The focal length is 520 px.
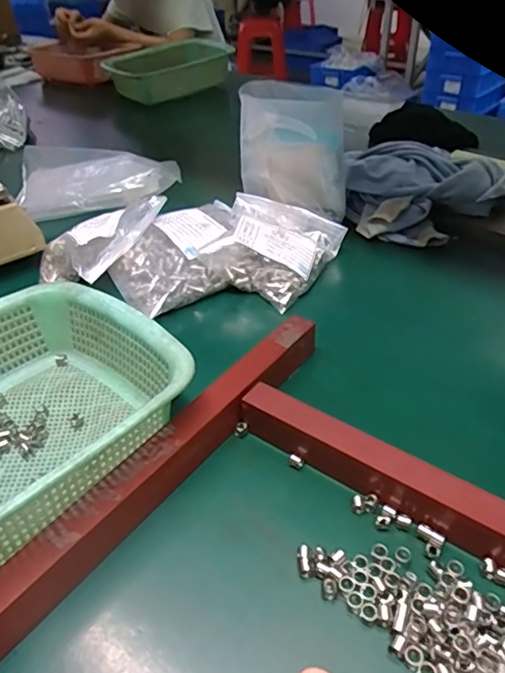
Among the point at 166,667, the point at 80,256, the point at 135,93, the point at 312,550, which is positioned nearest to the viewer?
the point at 166,667

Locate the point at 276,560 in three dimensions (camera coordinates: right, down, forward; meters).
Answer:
(0.016, 0.150, 0.347)

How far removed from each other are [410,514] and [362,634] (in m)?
0.09

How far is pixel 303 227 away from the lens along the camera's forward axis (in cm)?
65.4

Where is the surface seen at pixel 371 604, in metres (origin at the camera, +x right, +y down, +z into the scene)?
(0.073, 0.165, 0.318)

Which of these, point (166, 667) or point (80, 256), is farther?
point (80, 256)

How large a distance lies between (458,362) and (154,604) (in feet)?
1.33

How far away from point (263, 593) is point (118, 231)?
442 mm

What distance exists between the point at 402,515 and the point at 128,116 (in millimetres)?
1257

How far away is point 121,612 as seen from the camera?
0.32m

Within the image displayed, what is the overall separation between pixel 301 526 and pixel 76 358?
274 millimetres

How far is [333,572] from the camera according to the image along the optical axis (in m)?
0.34

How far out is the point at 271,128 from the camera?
0.60 meters

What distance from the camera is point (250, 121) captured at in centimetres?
59.3

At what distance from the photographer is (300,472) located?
0.41 metres

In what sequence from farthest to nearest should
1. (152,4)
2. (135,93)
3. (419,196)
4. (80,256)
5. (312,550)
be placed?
(152,4)
(135,93)
(419,196)
(80,256)
(312,550)

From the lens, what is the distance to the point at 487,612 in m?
0.31

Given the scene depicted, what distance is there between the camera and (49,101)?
1503 mm

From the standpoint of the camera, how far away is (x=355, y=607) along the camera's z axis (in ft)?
1.05

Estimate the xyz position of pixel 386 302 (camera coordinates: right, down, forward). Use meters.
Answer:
(0.155, -0.039, 0.603)

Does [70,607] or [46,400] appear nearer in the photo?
[70,607]

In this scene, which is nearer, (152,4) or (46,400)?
(46,400)

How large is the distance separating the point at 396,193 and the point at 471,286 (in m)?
0.17
